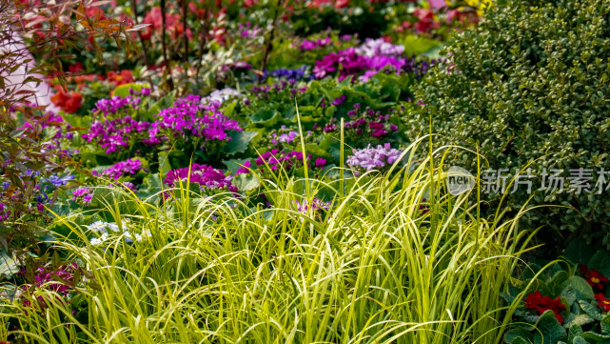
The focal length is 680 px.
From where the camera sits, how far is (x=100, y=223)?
2.69 m

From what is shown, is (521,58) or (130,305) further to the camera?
(521,58)

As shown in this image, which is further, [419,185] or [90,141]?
[90,141]

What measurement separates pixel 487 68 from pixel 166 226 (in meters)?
1.67

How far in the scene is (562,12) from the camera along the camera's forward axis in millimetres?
3089

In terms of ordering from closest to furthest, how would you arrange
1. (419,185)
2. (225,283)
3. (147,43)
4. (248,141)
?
(225,283) → (419,185) → (248,141) → (147,43)

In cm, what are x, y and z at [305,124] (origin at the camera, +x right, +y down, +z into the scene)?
(0, -27, 388)

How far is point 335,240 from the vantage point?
2.51 m

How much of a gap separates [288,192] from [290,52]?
9.34 feet

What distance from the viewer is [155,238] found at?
254cm

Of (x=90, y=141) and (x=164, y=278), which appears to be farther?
(x=90, y=141)

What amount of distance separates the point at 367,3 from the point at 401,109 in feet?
10.2

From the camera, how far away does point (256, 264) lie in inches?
107

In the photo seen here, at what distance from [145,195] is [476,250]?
154cm

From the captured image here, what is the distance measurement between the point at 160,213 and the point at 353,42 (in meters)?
3.04

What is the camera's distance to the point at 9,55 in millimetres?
2002

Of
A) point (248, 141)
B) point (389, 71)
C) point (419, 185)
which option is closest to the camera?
point (419, 185)

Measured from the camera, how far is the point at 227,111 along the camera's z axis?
402 centimetres

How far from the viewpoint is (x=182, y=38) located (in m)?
4.94

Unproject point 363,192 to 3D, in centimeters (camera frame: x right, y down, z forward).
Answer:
(24, 8, 280)

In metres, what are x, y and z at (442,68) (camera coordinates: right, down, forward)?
(0.69, -0.52, 3.43)

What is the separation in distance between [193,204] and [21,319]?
89 cm

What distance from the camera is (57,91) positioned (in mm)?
5186
